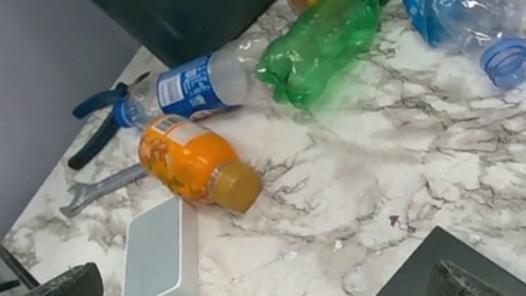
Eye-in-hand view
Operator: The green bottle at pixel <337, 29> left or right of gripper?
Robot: right
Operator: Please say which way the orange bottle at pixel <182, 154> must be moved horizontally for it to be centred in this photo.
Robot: right
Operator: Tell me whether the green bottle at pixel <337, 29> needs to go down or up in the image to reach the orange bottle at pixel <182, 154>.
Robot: down
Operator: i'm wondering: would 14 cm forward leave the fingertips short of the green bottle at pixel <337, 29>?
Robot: yes
